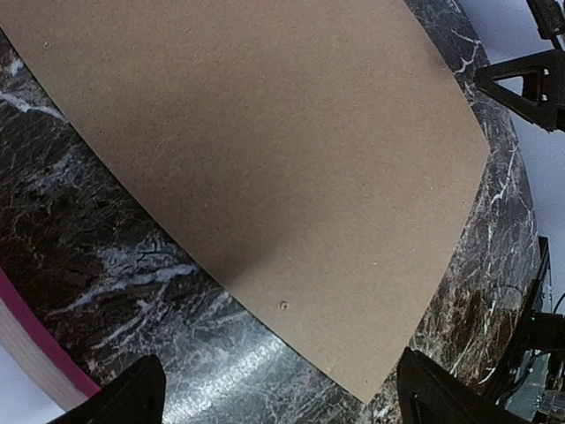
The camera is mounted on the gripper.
Find which of the spot at (384,225) and the spot at (222,49) lies farther from the camera.
the spot at (384,225)
Distance, the spot at (222,49) to the spot at (72,172)? (Unit: inches)
3.8 in
please estimate depth for the spot at (72,172)
(Unit: inches)
4.4 in
how far away is the spot at (302,246) from the camera in this shot
(Unit: inches)
6.2 in
Check which of the spot at (184,63) and the spot at (62,324) is farther from the camera.
the spot at (184,63)
What distance is the spot at (119,309) from the camera at? (Unit: inches)
4.6 in
How far is it from the spot at (119,309) over to the spot at (384,225)? (Unit: inches)
6.4 in
